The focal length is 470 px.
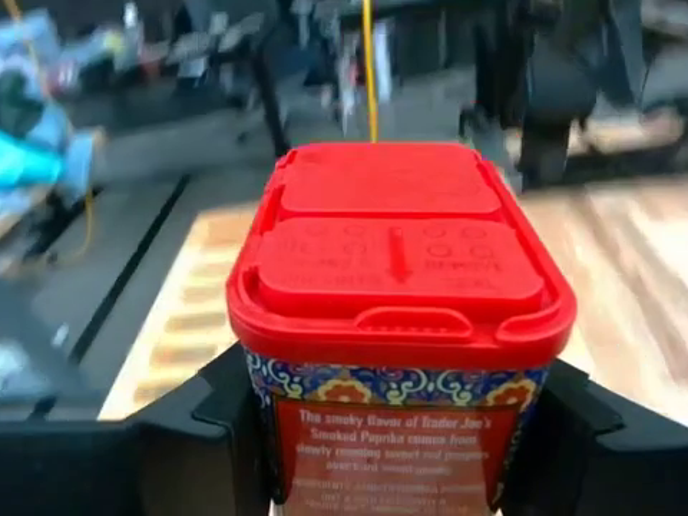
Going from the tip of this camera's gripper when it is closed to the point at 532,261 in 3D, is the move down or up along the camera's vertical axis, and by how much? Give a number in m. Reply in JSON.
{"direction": "up", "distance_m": 0.020}

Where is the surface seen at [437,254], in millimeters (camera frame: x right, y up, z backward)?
(14, 1, -69)

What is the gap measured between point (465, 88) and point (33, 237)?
2.74m

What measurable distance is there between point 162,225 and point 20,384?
0.99m

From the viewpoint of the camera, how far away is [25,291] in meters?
2.07

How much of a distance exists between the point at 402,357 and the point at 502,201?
0.04m

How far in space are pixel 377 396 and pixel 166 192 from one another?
2.78 m

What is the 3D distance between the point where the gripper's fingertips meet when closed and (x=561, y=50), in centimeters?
26.3

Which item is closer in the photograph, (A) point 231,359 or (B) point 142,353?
(A) point 231,359

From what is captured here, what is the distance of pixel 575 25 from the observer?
274 millimetres

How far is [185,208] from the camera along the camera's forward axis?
2.43 m

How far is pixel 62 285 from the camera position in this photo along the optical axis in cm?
204.3

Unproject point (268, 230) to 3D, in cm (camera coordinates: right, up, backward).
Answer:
(-1.3, 0.5, -7.9)

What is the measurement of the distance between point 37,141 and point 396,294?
1221 mm

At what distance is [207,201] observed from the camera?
2445 mm

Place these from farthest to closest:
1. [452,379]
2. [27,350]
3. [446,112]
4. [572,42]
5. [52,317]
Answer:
1. [446,112]
2. [52,317]
3. [27,350]
4. [572,42]
5. [452,379]

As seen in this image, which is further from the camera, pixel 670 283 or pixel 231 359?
pixel 670 283

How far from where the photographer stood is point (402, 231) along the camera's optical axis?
0.07 metres

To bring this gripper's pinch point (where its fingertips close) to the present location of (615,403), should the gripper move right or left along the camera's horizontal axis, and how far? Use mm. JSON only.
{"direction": "right", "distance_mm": 33}

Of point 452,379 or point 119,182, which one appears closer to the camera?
point 452,379

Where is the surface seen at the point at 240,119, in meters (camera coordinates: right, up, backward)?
(-0.758, 1.003, -3.344)

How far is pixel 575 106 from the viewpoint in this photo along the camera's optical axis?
0.55m

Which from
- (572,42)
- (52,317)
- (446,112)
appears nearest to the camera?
(572,42)

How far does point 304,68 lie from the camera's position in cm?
287.8

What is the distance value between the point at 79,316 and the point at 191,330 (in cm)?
185.4

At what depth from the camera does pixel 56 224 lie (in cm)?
251.4

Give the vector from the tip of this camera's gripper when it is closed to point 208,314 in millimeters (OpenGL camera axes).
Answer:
(-95, -17, -191)
